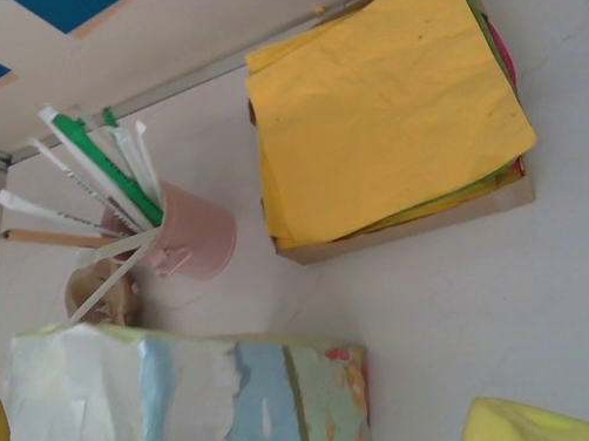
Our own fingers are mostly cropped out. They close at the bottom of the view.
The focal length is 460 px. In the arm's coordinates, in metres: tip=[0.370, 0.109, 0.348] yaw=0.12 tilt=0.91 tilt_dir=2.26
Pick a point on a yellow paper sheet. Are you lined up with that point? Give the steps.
Yellow paper sheet: at (391, 112)
Spot straight below the gripper: (475, 391)
Gap right in the image ≈ -0.029 m
Gap up in the image ≈ 0.225 m
Image right, in the arm's axes = (cos(yaw), sin(yaw)) = (cos(0.12), sin(0.12)) = (0.993, 0.120)
Image up, in the arm's axes = (-sin(yaw), cos(yaw)) = (-0.120, 0.993)
Move = gap right × image right + gap up × image up = -0.029 × (0.993, 0.120) + 0.225 × (-0.120, 0.993) = (-0.056, 0.220) m
Target = tip + move = (0.370, 0.109) + (-0.056, 0.220) = (0.314, 0.329) m
Length of the move = √((-0.056)² + 0.220²) = 0.227 m
Lined up (within 0.02 m)? 0.227 ≥ 0.02, so no
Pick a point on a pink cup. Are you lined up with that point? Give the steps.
Pink cup: at (193, 246)
Spot straight below the gripper: (475, 391)
Gap right in the image ≈ -0.230 m
Gap up in the image ≈ 0.138 m
Image right, in the arm's axes = (cos(yaw), sin(yaw)) = (cos(0.12), sin(0.12)) = (0.993, 0.120)
Image up, in the arm's axes = (-sin(yaw), cos(yaw)) = (-0.120, 0.993)
Move = gap right × image right + gap up × image up = -0.230 × (0.993, 0.120) + 0.138 × (-0.120, 0.993) = (-0.245, 0.109) m
Target = tip + move = (0.370, 0.109) + (-0.245, 0.109) = (0.125, 0.218) m
Length of the move = √((-0.245)² + 0.109²) = 0.268 m
Lined up (within 0.02 m)? 0.268 ≥ 0.02, so no
